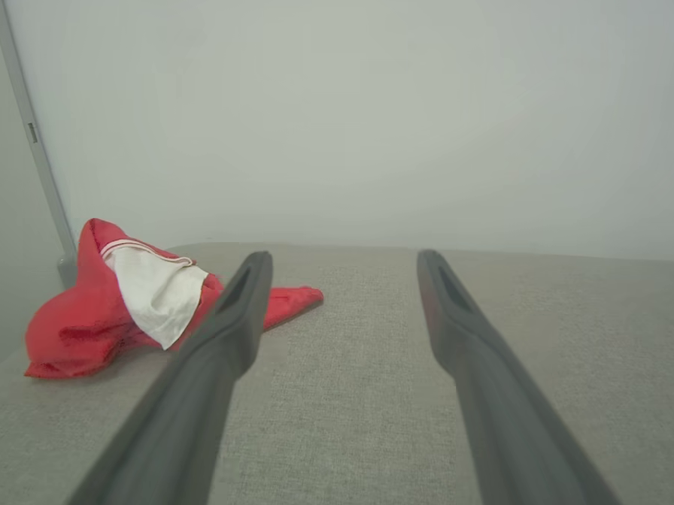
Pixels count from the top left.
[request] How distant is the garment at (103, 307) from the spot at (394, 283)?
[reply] 28.2 centimeters
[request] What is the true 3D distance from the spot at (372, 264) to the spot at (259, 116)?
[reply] 35.6 centimeters
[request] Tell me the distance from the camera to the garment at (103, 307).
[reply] 30.3 centimeters
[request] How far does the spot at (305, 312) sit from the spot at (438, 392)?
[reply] 15.5 centimeters
